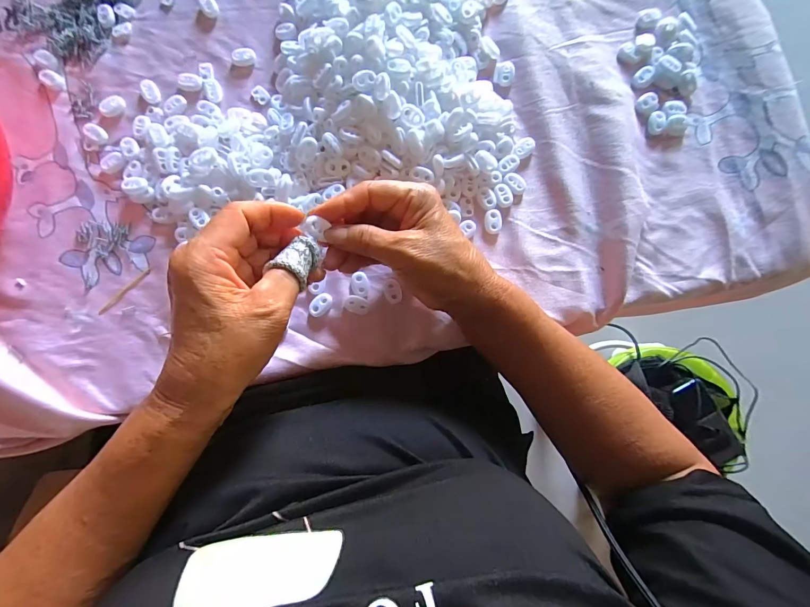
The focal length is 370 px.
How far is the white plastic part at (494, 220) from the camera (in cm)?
33.5
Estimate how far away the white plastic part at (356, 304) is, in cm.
32.2
